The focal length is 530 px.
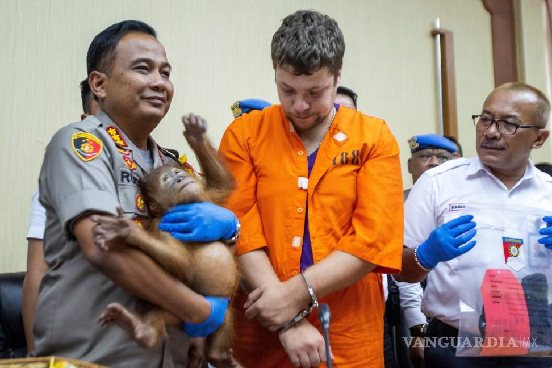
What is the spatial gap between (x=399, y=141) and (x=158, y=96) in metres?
3.12

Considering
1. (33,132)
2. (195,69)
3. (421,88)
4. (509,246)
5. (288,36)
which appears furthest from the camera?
(421,88)

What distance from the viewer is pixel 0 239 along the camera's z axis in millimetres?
2766

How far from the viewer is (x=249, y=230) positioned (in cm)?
168

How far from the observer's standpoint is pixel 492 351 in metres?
1.81

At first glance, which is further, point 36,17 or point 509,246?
point 36,17

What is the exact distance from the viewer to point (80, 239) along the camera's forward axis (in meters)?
1.27

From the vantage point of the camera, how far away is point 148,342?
127cm

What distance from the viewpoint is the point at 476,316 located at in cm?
188

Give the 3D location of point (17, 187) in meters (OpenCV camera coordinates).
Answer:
(-1.38, 0.02, 2.83)

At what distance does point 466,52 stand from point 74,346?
4.42m

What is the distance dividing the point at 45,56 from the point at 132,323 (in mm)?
2164

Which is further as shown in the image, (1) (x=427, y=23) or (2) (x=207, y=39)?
(1) (x=427, y=23)

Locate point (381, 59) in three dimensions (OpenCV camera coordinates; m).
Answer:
(0.87, -1.02, 4.34)

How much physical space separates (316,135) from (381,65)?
110 inches

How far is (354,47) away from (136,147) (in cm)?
297

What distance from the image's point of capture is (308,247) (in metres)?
1.67

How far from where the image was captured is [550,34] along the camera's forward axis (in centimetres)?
511

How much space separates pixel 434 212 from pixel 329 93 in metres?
0.80

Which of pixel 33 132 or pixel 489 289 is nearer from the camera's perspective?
pixel 489 289

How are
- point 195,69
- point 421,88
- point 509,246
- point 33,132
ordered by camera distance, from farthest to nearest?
point 421,88, point 195,69, point 33,132, point 509,246

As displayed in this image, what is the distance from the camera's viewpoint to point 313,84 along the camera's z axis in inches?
63.3

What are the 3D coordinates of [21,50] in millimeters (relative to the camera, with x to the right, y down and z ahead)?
(-1366, -716, 2850)
